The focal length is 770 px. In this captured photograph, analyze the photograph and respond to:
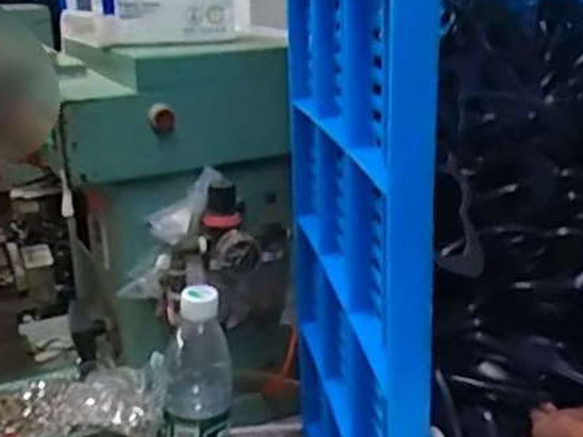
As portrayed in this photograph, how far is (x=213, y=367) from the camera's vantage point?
2.336 ft

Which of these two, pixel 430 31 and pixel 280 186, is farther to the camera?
pixel 280 186

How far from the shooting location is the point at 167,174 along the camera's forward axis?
31.55 inches

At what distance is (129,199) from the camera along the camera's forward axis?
81.0 centimetres

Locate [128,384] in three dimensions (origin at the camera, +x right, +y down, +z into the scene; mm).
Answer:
(-168, 171, 804)

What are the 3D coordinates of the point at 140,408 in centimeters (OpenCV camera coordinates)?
(-15.5, 19.4, 79.8)

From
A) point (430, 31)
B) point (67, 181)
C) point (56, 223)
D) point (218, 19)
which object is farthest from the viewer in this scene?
point (56, 223)

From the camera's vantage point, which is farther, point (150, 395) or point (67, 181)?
point (150, 395)

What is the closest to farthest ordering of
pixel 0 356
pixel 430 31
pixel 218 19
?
pixel 430 31
pixel 218 19
pixel 0 356

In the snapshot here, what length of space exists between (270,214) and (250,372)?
0.191 metres

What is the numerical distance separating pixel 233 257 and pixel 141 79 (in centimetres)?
19.1

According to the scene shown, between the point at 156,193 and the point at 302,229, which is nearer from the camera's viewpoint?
the point at 302,229

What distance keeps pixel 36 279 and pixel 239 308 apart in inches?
10.47

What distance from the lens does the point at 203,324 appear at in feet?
2.267

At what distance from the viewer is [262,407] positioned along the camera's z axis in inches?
35.44

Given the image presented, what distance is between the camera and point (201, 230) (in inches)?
31.15

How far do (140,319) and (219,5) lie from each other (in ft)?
1.105

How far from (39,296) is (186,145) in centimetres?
30.0

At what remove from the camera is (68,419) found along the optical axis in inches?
31.15

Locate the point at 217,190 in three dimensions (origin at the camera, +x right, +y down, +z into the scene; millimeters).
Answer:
(-76, -29, 792)

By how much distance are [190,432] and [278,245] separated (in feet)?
0.716

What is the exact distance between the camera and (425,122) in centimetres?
34.5

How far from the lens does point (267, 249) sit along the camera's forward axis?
815 millimetres
